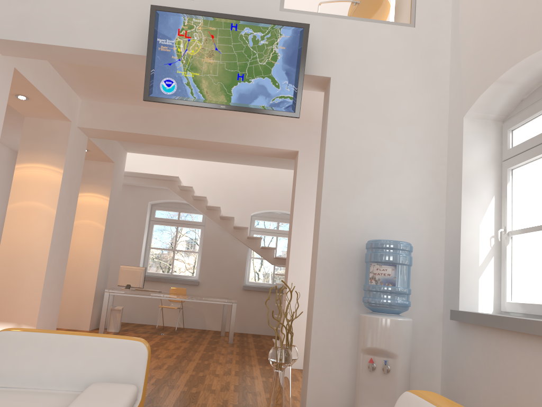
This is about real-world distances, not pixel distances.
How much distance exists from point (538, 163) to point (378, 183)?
1.34 meters

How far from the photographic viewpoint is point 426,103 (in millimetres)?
4355

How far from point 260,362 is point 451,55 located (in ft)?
14.8

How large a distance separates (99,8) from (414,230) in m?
3.50

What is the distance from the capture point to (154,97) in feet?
13.5

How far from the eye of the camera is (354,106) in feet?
14.1

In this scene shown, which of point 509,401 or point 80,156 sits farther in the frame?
point 80,156

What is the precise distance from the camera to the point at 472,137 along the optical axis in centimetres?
400

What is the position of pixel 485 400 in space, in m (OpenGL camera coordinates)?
(1.47, -1.35, -3.22)

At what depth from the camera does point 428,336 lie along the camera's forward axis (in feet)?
13.1

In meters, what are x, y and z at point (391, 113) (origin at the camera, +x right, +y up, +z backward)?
(1.11, 0.83, -4.32)

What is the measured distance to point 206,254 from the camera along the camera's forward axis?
1033 centimetres

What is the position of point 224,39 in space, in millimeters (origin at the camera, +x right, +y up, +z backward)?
(-410, 1433, -4105)

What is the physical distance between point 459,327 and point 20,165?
5666 mm

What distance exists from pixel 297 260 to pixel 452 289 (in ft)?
9.30

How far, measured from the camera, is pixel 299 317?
6359 millimetres

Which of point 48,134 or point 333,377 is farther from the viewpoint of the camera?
point 48,134

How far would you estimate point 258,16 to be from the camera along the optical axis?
4396 millimetres

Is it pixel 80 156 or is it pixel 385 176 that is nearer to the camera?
pixel 385 176

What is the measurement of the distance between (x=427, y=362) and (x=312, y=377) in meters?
0.99

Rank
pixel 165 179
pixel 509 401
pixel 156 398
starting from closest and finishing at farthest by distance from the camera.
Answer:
pixel 509 401
pixel 156 398
pixel 165 179

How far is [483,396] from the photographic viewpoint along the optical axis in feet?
10.7

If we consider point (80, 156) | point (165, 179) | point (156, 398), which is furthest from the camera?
point (165, 179)
